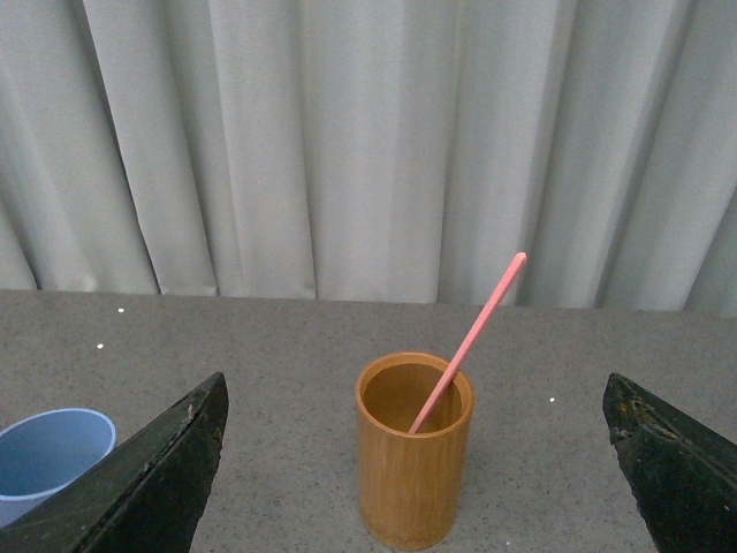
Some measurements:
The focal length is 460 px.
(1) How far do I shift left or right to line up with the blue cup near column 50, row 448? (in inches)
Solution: 9.1 left
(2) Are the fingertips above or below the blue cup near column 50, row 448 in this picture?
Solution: above
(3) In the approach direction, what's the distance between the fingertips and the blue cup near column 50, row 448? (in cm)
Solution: 13.8
